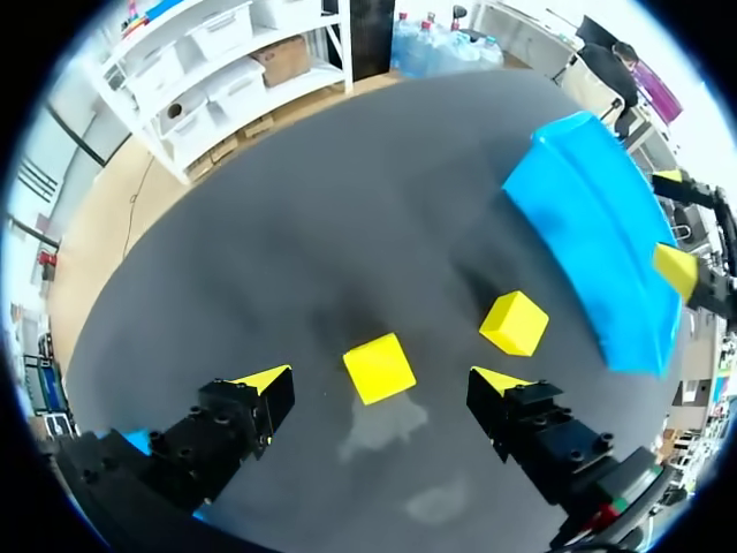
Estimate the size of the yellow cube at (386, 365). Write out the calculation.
Actual size ≈ 3.1 cm
Opposite edges: (352, 381), (406, 357)
Apparent size = sqrt((406 - 352)^2 + (381 - 357)^2) = 59 px
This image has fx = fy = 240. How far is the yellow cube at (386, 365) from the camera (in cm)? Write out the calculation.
Distance = focal length * actual size / apparent size = 240 * 3.1 / 59 = 12.6 cm
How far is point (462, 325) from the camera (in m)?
0.158
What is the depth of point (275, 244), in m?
0.163
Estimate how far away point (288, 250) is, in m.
0.163
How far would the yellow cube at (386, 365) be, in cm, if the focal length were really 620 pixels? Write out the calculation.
Distance = focal length * actual size / apparent size = 620 * 3.1 / 59 = 32.6 cm
